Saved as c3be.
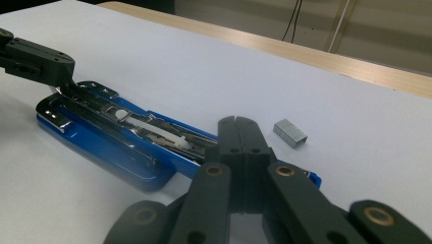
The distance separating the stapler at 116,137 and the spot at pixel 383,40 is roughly 1.400 m.
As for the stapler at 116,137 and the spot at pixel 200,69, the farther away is the spot at pixel 200,69.
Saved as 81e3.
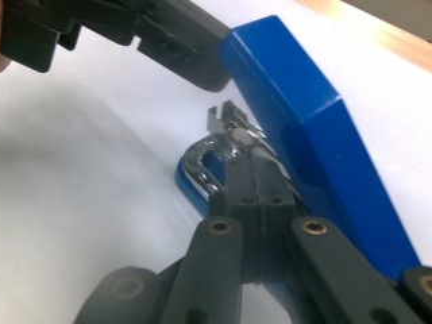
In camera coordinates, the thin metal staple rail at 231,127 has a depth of 0.137 m.
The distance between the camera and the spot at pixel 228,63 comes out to 0.107 m.
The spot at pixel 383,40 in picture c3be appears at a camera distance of 1.116 m.
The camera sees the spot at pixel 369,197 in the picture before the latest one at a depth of 0.138 m.
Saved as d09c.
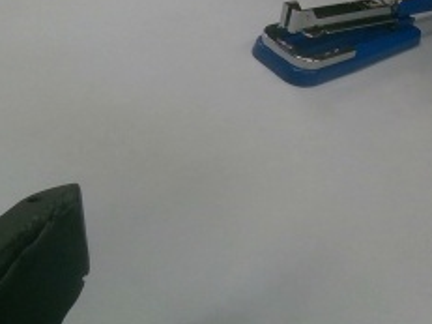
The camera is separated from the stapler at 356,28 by 0.280 m.
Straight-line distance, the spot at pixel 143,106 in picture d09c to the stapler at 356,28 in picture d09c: 0.158 m.
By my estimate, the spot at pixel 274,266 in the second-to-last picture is 0.074 m from the camera.
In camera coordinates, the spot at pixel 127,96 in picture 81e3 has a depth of 0.207 m.
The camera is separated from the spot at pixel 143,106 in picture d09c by 0.235 m.
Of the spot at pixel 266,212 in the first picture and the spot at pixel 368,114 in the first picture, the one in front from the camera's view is the spot at pixel 266,212 in the first picture.
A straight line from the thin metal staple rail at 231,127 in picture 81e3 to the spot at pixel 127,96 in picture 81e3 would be 0.103 m long.
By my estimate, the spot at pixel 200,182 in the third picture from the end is 0.064 m from the camera.
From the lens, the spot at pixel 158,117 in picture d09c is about 0.228 m away.
